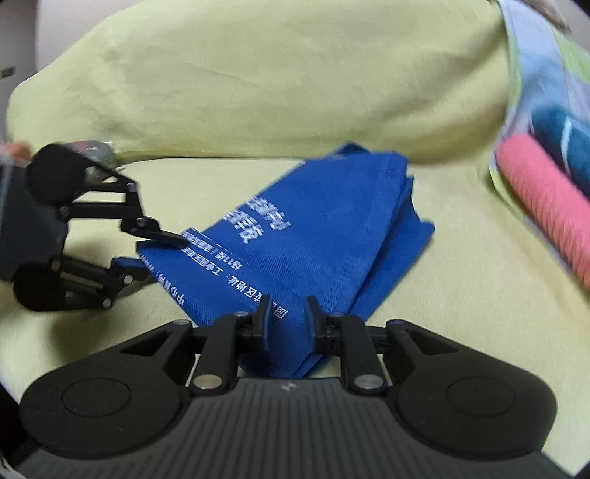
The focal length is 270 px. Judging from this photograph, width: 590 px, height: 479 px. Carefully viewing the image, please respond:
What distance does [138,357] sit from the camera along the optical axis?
60 millimetres

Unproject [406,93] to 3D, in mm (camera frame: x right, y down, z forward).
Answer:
(164, -223, 338)

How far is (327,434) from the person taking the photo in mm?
40

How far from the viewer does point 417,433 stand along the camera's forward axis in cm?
3.8

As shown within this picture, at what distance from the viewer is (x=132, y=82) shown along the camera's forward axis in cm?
42.4

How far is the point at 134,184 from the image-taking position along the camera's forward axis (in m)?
0.185

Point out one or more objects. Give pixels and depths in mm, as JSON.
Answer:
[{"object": "back cushion", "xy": [277, 81], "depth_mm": 385}]

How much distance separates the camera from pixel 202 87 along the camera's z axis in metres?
0.415

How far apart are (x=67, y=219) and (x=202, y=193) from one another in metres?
0.232

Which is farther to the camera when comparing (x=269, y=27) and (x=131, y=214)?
(x=269, y=27)

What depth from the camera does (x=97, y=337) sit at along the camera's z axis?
6.46 inches

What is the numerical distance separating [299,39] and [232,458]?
466 mm

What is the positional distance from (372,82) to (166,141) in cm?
40.5

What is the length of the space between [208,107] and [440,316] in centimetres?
47.8

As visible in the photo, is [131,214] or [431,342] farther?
[131,214]

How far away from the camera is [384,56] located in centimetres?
32.0

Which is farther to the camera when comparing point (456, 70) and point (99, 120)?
point (99, 120)

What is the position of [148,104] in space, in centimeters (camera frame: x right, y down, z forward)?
(-30.5, -28.5, 44.7)
